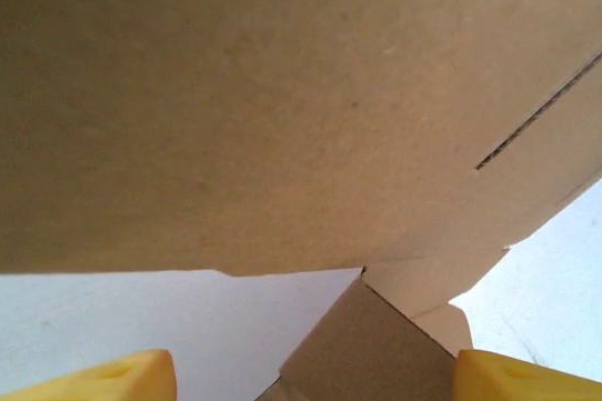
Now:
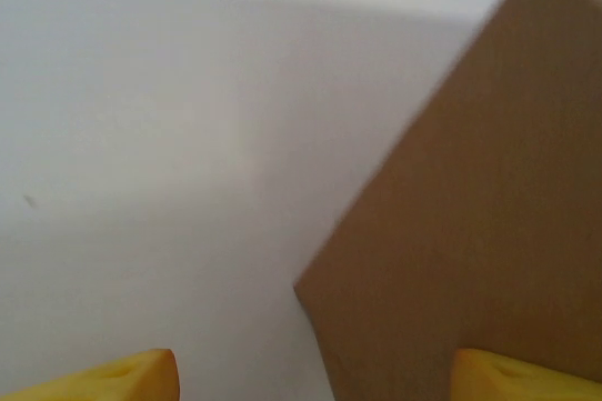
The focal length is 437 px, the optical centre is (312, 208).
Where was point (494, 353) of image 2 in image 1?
on the gripper
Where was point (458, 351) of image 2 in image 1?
on the gripper
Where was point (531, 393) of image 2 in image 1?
on the gripper
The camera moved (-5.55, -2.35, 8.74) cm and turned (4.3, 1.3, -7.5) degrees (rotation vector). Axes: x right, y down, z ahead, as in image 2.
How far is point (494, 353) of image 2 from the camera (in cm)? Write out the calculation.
In image 1: it moves with the camera, so can't triangulate
Depth by eye ≈ 8.6 cm
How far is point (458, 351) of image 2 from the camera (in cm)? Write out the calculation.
In image 1: it moves with the camera, so can't triangulate
Depth by eye ≈ 9.0 cm
